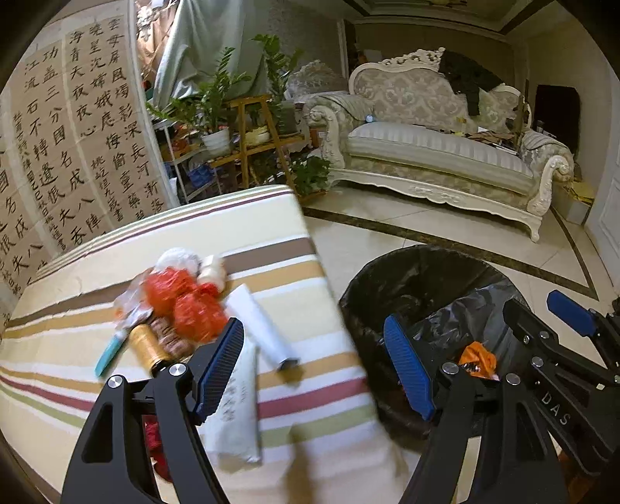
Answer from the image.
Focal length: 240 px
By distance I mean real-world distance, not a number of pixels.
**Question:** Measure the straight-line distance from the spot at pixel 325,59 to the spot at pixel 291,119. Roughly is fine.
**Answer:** ~3.2 metres

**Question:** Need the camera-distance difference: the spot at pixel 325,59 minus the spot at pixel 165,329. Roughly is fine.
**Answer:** ~2.8 metres

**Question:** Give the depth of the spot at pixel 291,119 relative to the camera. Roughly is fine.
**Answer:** ~1.2 metres

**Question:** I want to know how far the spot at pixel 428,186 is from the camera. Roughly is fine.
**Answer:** ~1.3 metres

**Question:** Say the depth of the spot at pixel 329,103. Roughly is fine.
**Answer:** ~1.3 metres

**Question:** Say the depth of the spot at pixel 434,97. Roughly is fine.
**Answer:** ~1.4 metres

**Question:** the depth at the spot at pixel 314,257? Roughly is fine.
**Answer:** ~0.2 metres

